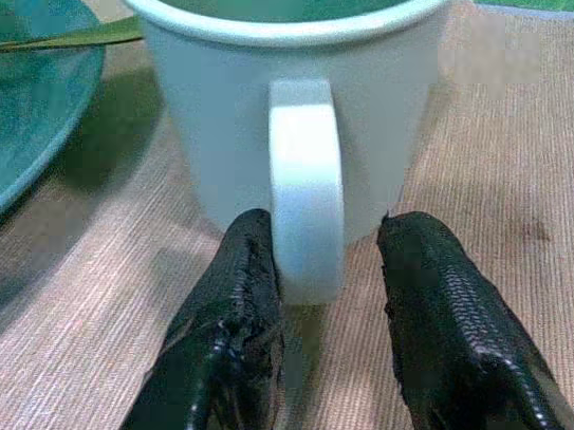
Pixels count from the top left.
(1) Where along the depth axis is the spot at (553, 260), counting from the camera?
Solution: approximately 12.6 cm
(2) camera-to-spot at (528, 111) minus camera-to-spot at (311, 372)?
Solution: approximately 5.7 cm
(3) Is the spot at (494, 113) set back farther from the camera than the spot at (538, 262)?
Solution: yes
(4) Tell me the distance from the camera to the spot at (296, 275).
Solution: approximately 8.4 cm
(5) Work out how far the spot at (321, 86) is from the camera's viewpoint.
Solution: approximately 8.7 cm
